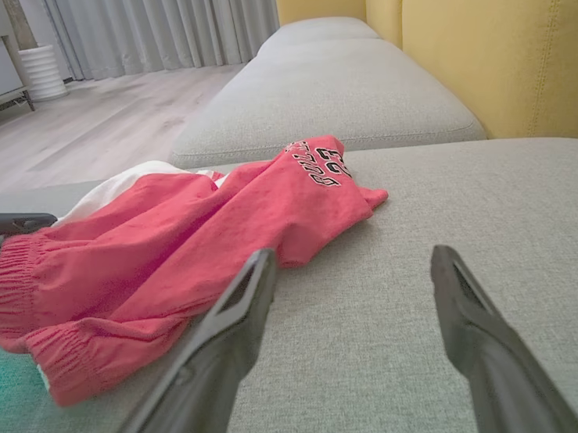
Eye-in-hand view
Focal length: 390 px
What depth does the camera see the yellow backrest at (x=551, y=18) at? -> 0.478 m
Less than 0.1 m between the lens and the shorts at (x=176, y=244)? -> no
